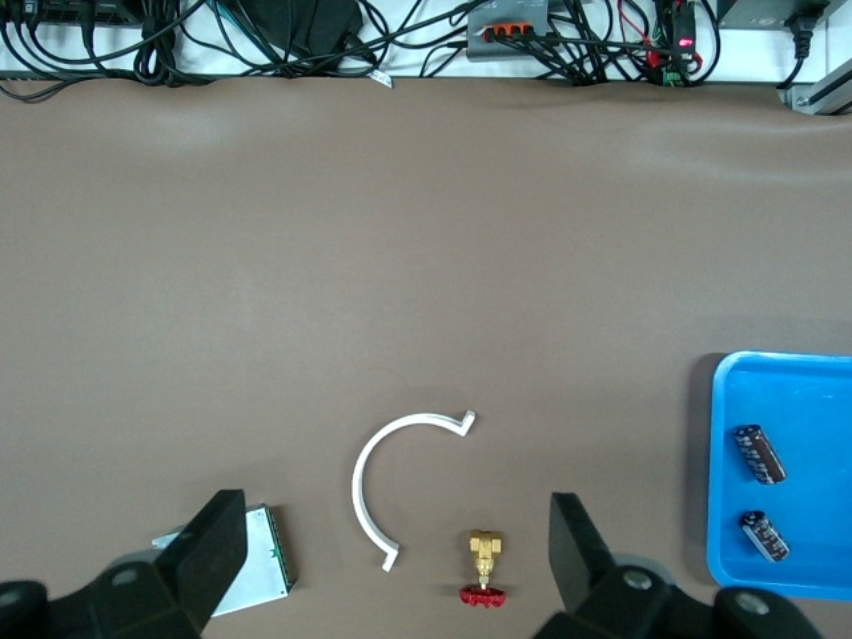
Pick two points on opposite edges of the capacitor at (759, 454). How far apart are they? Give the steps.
Physical size ≈ 6.6 cm
Endpoints: (744, 426), (774, 482)
Apparent size = √((774 − 744)² + (482 − 426)²) = 64 px
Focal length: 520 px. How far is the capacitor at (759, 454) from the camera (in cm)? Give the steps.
Distance = focal length × physical size ÷ apparent size = 520 × 6.6 ÷ 64 = 53.6 cm
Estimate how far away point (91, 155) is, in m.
0.628
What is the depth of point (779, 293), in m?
0.603
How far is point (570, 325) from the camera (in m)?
0.605
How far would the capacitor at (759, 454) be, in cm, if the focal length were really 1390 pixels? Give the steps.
Distance = focal length × physical size ÷ apparent size = 1390 × 6.6 ÷ 64 = 143.3 cm
